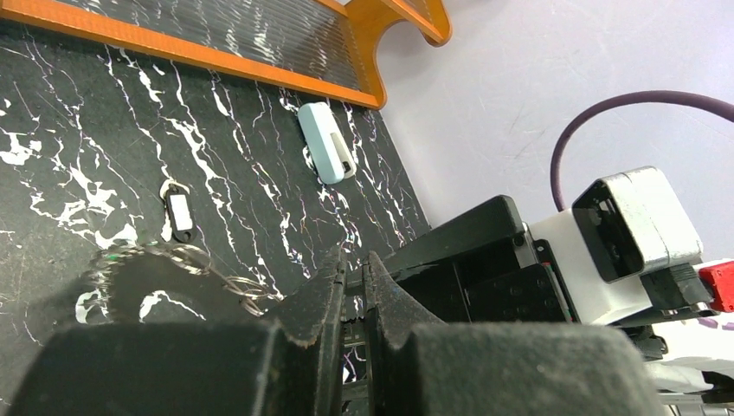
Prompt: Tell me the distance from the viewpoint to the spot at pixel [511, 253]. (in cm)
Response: 19.4 centimeters

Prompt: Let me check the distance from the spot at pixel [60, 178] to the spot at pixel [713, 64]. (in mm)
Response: 726 millimeters

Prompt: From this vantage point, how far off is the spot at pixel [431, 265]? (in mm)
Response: 202 millimeters

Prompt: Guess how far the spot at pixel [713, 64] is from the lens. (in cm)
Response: 48.4 centimeters

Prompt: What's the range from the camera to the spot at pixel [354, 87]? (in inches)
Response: 24.1 inches

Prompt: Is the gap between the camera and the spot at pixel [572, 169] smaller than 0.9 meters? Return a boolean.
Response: true

